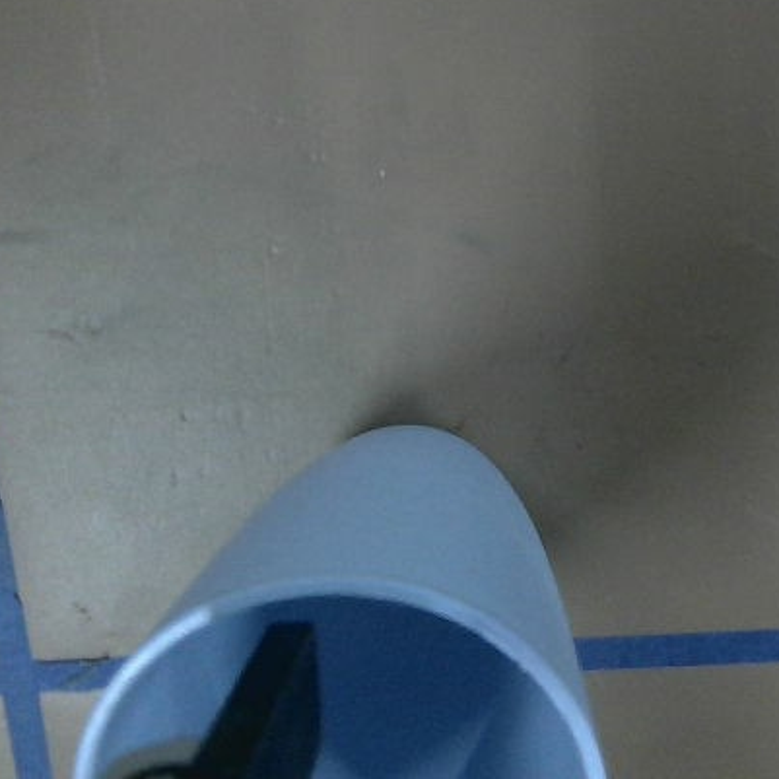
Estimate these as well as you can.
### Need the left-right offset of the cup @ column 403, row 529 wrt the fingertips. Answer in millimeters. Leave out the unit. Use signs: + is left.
31

